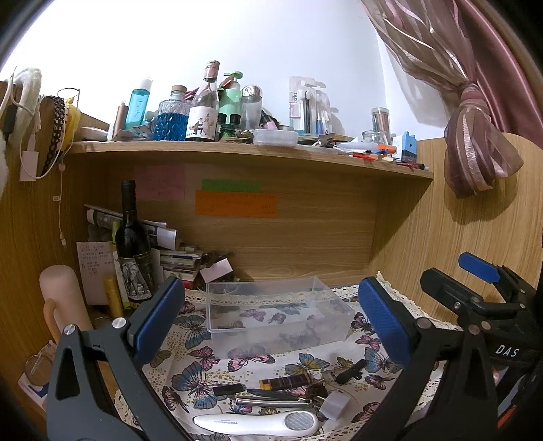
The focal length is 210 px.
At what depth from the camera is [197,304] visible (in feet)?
1.358

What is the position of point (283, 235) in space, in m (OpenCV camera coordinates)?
(0.030, 0.044, 0.556)

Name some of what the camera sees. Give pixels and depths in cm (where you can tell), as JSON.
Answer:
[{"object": "empty clear plastic box", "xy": [278, 319]}, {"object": "butterfly cloth", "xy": [190, 377], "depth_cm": 23.4}, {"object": "gold-black tube", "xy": [287, 383], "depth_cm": 23.9}, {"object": "dark wine bottle", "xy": [132, 248], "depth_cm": 30.8}, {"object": "pale cylinder", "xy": [63, 299]}, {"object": "shelf", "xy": [251, 151], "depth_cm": 29.3}]

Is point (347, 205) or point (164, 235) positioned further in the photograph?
point (347, 205)

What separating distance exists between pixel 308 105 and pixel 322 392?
59.5cm

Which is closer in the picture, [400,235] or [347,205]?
[400,235]

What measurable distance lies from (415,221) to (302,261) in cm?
32.9

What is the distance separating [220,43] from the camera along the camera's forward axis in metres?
0.434

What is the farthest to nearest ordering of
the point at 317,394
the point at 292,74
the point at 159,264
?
the point at 292,74, the point at 159,264, the point at 317,394

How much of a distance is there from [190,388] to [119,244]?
26.9 cm

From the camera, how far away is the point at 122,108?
0.270 m

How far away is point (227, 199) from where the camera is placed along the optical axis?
0.513 meters

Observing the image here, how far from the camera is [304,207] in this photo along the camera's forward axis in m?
0.553

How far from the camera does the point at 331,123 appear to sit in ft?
1.628

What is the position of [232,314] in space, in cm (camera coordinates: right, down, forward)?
(-8.8, 21.2, 42.4)

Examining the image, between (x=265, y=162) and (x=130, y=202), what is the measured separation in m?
0.266

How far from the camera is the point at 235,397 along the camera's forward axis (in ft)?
0.696

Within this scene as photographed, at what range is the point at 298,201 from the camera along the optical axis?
54.7 cm
